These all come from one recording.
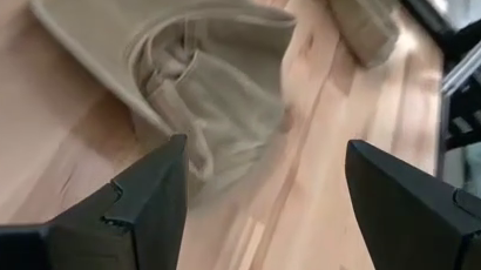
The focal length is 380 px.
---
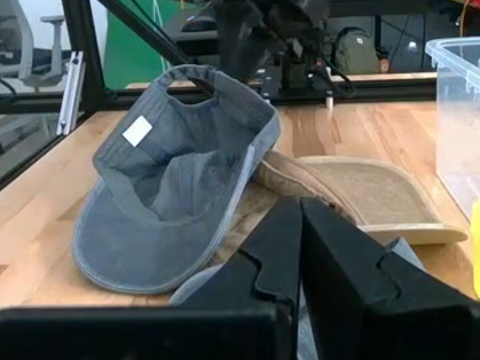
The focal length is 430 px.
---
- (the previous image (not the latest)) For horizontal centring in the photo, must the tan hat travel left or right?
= right
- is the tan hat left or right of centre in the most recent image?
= right
